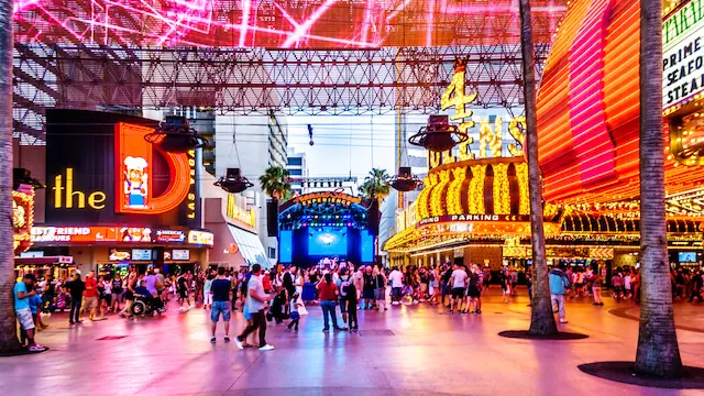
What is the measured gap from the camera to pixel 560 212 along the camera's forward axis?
35.5 m

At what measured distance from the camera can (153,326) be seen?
66.3ft

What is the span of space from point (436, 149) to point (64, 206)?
1125 inches

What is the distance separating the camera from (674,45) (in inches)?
516

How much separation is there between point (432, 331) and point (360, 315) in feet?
20.3

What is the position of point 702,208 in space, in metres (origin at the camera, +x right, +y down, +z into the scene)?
(10.99, 0.33, 21.62)

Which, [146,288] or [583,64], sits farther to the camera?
[146,288]

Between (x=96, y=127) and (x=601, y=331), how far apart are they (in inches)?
1449

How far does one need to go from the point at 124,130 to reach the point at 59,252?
879 centimetres

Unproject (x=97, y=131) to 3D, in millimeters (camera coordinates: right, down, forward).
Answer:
(-16520, -4317, 44719)

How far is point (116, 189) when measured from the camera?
1756 inches

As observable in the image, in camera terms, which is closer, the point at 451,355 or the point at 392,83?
the point at 451,355

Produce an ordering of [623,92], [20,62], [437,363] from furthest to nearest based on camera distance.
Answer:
1. [20,62]
2. [623,92]
3. [437,363]

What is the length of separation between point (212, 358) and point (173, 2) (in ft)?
69.4

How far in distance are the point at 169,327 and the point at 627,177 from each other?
12.8 m

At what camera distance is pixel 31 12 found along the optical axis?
30.3 metres

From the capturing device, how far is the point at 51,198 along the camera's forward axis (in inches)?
1727

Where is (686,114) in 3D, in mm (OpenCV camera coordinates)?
(6207, -1539, 12773)

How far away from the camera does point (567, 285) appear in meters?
19.3

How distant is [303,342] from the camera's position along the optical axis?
14.8 m

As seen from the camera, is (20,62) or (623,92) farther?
(20,62)

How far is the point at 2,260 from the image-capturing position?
564 inches

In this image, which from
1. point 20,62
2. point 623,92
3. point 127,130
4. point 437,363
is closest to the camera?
point 437,363
